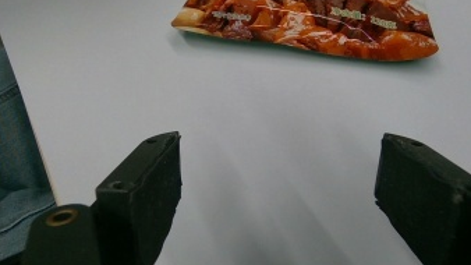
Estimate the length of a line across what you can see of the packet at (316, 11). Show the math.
Physical span ≈ 16.3 cm
Endpoints: (180, 11), (424, 11)
Span in the image = 424 - 180 = 244 px
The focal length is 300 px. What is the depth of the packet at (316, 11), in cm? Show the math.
Distance from the camera = focal length * physical span / span in the image = 300 * 16.3 / 244 = 20.0 cm
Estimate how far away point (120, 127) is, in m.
0.17
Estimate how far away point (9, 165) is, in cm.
32.2
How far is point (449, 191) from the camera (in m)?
0.07
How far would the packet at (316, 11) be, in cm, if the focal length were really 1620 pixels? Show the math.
Distance from the camera = focal length * physical span / span in the image = 1620 * 16.3 / 244 = 108.2 cm
